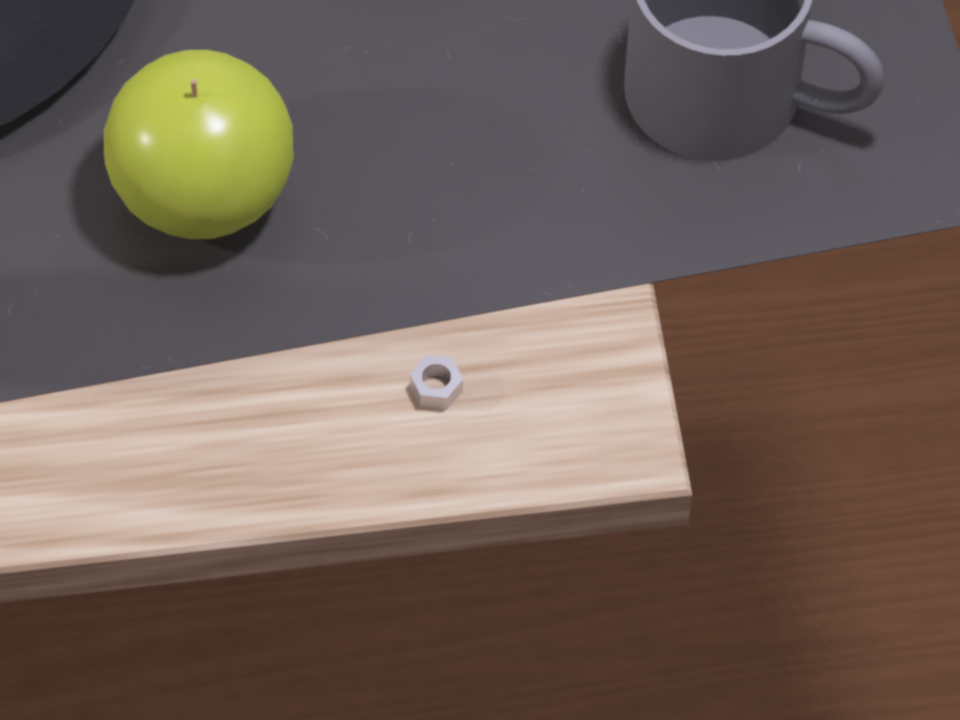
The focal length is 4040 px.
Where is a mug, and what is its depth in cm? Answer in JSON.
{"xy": [732, 84], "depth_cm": 169.4}
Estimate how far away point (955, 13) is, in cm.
288.4
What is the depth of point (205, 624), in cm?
262.8
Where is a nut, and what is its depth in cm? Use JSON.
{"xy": [431, 370], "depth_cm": 168.3}
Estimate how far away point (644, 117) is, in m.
1.74
